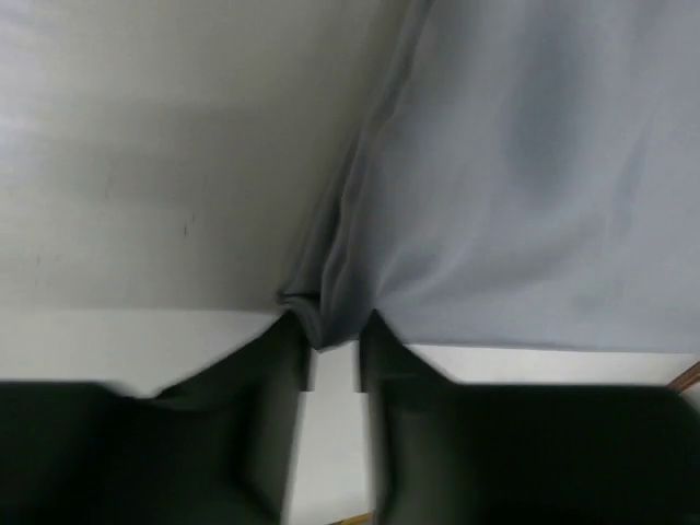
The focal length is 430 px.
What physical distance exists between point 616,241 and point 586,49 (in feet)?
0.328

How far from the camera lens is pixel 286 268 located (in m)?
0.133

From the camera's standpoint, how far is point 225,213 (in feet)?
0.369

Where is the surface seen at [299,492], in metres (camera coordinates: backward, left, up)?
(-0.280, 0.033, -0.148)

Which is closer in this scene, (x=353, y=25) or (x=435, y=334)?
(x=353, y=25)

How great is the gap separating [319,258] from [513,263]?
8.1cm

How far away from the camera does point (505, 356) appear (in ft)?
0.780

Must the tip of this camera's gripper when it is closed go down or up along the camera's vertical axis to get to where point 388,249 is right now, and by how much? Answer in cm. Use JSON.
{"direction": "up", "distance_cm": 2.2}

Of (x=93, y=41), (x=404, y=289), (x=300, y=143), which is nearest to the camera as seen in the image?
(x=93, y=41)

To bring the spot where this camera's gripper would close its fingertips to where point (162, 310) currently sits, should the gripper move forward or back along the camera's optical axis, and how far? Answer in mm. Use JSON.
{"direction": "back", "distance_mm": 21}

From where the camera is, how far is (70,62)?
7.9 centimetres

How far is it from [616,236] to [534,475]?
0.184m

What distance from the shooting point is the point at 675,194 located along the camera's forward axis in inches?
6.98

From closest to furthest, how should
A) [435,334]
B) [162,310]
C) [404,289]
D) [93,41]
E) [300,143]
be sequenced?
[93,41], [300,143], [162,310], [404,289], [435,334]

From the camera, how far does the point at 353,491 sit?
31.9 centimetres

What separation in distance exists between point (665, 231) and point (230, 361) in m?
0.202

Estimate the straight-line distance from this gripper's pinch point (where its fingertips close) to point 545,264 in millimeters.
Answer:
92

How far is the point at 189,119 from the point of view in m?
0.093

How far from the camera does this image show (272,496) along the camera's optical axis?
0.095m

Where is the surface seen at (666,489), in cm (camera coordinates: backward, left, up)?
(-3.0, -2.3, -1.6)

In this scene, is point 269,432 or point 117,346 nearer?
point 269,432

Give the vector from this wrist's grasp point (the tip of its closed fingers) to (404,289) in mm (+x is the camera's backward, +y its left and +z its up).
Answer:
(-3, -25, 9)

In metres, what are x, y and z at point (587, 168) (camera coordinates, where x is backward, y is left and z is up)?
(-0.145, -0.081, 0.033)

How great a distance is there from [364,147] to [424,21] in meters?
0.032

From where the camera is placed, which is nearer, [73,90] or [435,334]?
[73,90]

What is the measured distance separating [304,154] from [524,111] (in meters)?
0.064

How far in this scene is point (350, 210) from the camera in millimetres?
122
